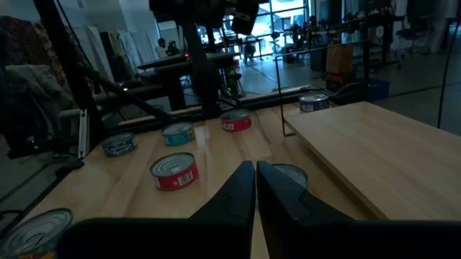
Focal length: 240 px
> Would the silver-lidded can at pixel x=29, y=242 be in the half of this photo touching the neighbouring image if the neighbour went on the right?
no
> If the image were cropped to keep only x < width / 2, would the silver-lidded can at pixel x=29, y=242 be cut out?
no
